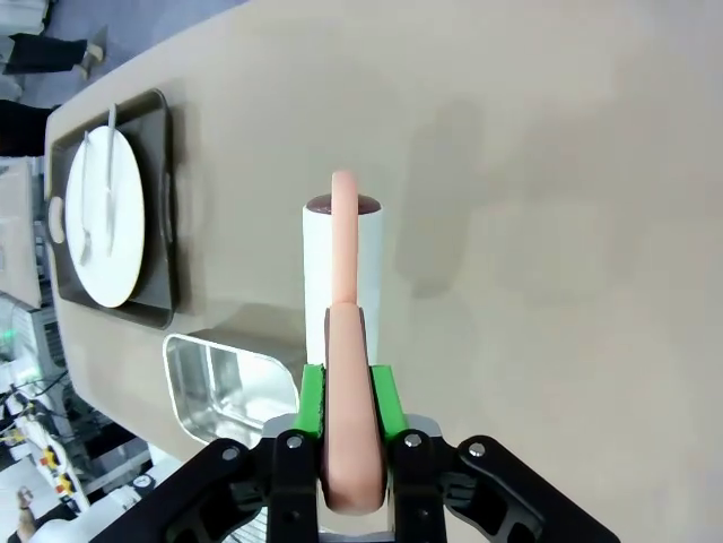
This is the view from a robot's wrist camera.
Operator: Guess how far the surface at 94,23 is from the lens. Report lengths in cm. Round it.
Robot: 189
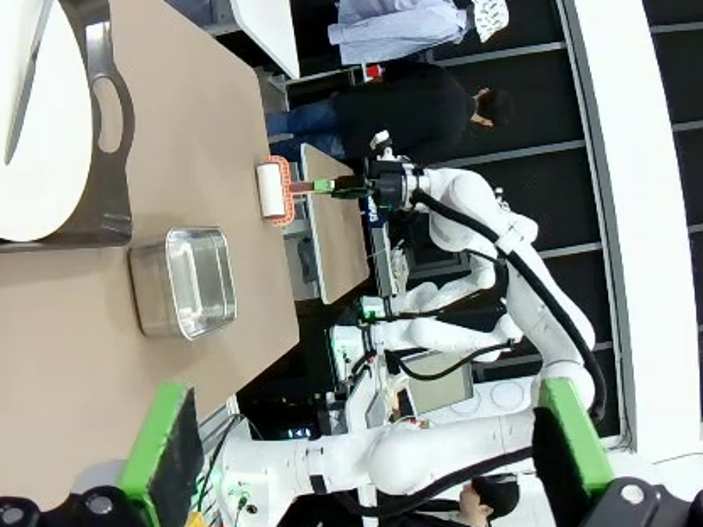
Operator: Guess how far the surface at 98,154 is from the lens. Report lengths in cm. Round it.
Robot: 59
